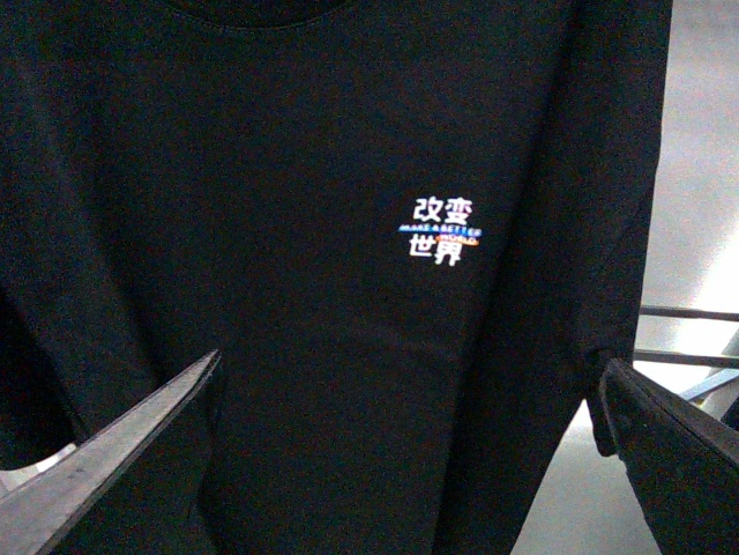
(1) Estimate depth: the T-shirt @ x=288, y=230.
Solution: 28.1 centimeters
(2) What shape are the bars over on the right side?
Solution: Long, thin and straight
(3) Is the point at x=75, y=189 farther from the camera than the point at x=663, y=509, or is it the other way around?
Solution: the point at x=75, y=189
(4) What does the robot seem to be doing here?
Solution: It seems to be handling a piece of black clothing.
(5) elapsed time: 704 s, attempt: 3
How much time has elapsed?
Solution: 704 s
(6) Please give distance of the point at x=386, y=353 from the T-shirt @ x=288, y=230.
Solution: 11.8 centimeters
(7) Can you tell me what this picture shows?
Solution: A black top with a small printed design of Chinese characters and English words fills most of the view, with two gripper fingers at the lower edges and some bars against a pale background on the right.
